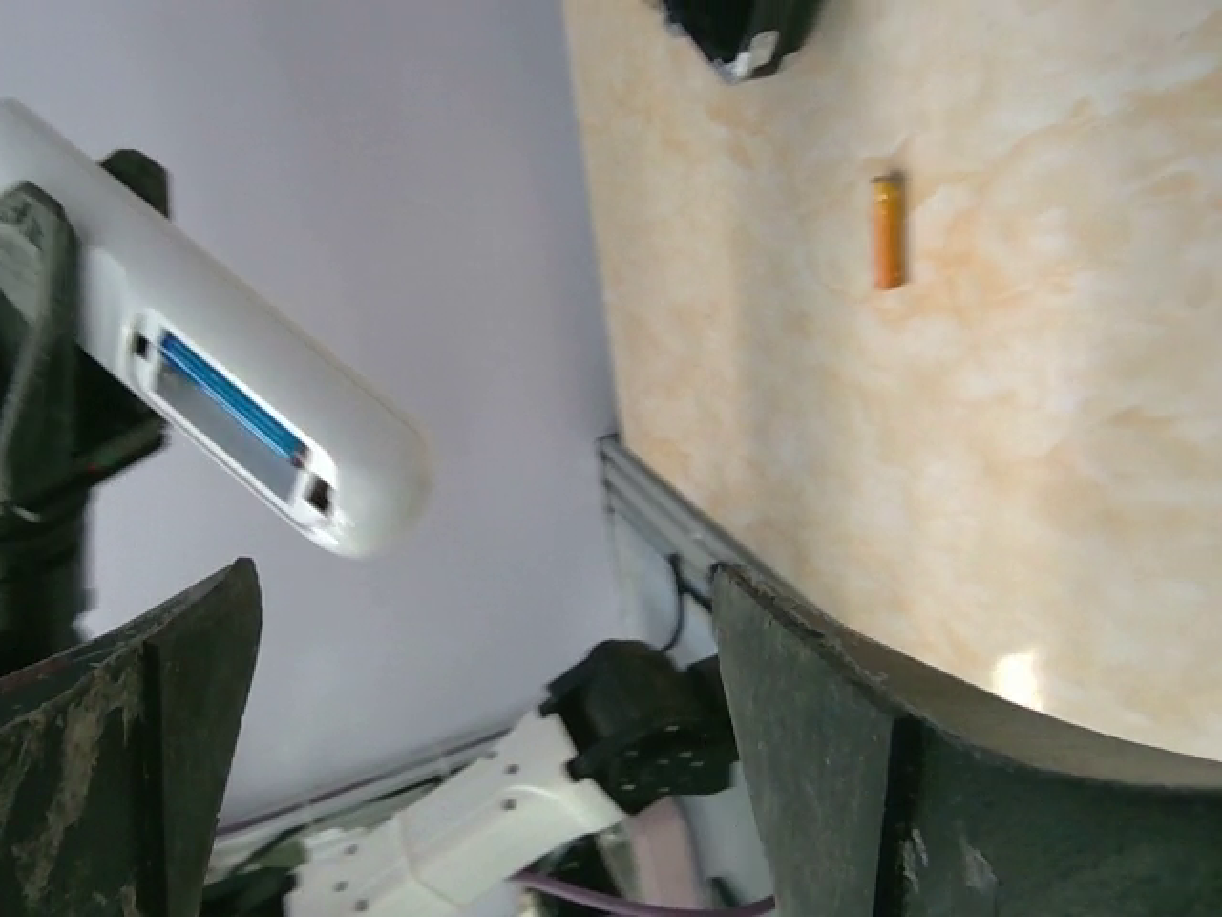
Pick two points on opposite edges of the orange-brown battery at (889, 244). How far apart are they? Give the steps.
True size ≈ 4.3 cm
Endpoints: (889, 174), (889, 287)
Apparent size = 287 - 174 = 113 px
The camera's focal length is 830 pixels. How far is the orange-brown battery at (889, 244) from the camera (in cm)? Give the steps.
Distance = focal length · true size / apparent size = 830 · 4.3 / 113 = 31.6 cm
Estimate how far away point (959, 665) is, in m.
0.37
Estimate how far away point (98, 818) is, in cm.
8.7
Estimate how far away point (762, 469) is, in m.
0.49
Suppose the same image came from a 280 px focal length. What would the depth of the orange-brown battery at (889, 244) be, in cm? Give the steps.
Distance = focal length · true size / apparent size = 280 · 4.3 / 113 = 10.7 cm
